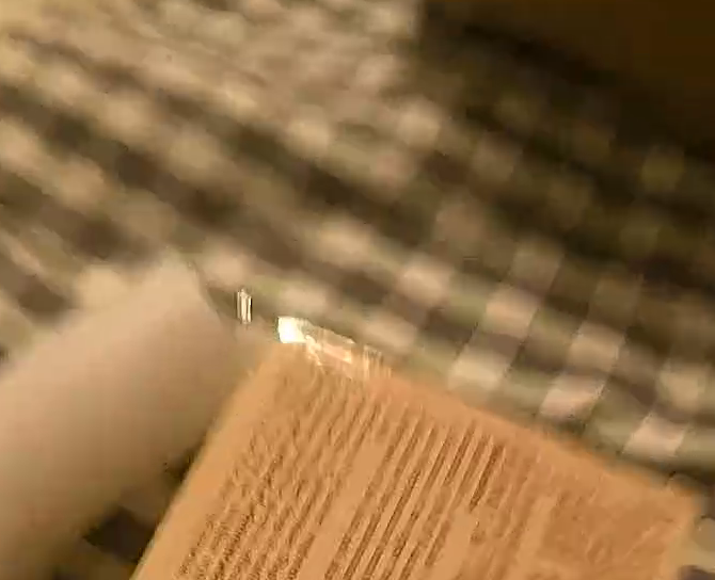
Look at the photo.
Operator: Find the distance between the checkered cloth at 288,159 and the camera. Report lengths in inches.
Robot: About 5.9 in
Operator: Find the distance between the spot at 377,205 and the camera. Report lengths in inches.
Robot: About 5.9 in
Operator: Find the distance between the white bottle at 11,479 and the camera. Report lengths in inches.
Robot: About 3.7 in
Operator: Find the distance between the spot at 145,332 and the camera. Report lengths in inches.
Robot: About 4.3 in
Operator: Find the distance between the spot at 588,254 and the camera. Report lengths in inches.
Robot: About 5.8 in
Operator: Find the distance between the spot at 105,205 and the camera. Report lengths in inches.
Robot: About 5.6 in
